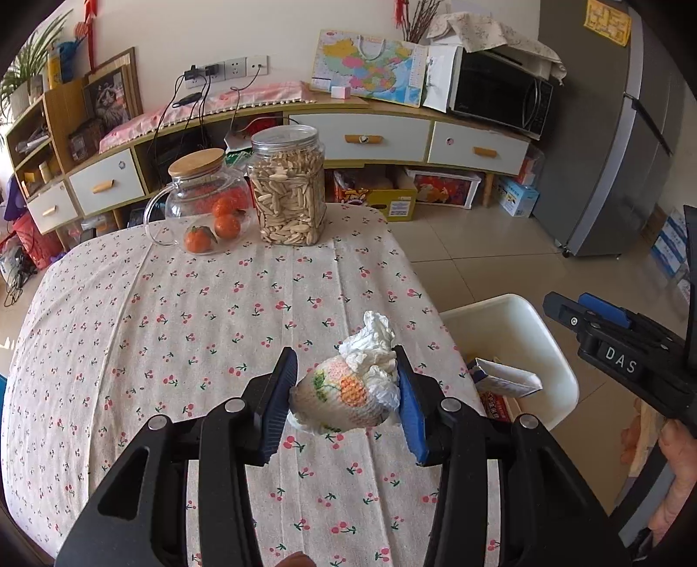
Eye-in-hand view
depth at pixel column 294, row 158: 28.3 cm.
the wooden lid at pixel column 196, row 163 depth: 28.6 cm.
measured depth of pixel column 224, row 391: 22.6 cm.
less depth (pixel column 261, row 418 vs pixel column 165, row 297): Pixel column 261, row 418.
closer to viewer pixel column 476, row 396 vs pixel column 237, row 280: Pixel column 476, row 396.
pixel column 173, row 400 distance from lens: 21.2 cm.
